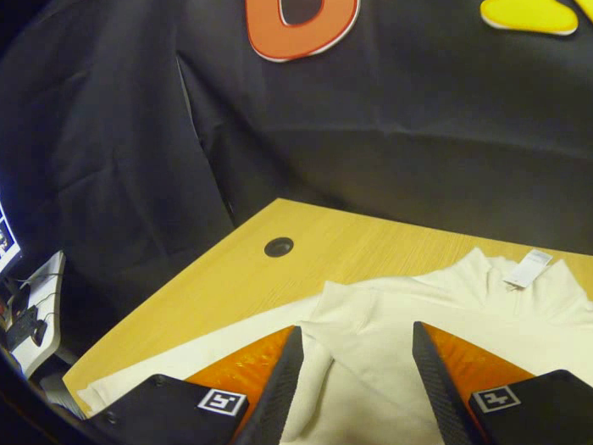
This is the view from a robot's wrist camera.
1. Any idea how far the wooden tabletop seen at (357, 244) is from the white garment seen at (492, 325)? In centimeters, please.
27.3 cm
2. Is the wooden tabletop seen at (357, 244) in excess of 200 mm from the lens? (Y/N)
Y
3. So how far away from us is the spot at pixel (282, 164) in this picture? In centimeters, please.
64.7 cm
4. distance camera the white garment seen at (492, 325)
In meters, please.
0.235 m
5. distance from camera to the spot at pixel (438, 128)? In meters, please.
0.346 m
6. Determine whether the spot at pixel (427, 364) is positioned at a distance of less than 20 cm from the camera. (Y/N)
Y
